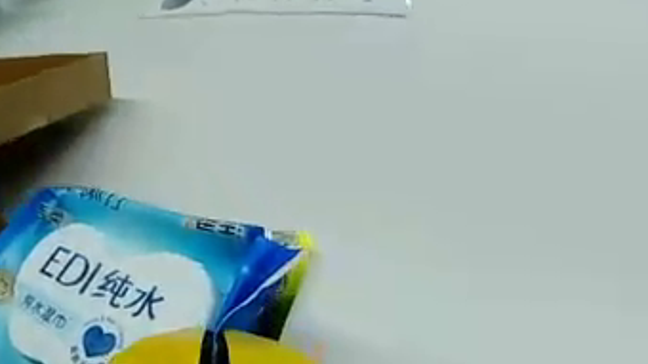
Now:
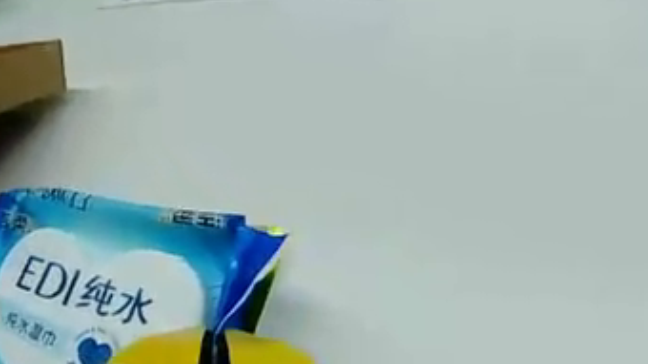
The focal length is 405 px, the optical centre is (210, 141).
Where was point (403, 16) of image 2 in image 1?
[429, 35]
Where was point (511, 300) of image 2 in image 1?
[513, 310]
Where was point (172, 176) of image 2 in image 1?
[213, 186]
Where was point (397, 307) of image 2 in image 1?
[411, 312]
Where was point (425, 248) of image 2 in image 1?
[439, 260]
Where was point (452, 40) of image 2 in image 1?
[475, 62]
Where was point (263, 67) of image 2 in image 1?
[298, 84]
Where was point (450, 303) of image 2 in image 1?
[458, 311]
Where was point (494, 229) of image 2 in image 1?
[502, 245]
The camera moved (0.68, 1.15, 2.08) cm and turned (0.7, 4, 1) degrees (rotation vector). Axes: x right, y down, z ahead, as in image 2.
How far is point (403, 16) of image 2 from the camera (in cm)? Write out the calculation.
In image 1: (429, 35)
Lens distortion: too large to triangulate
Estimated depth ≈ 26.9 cm
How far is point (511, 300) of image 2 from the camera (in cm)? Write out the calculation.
In image 1: (513, 310)
Lens distortion: too large to triangulate
Estimated depth ≈ 12.6 cm
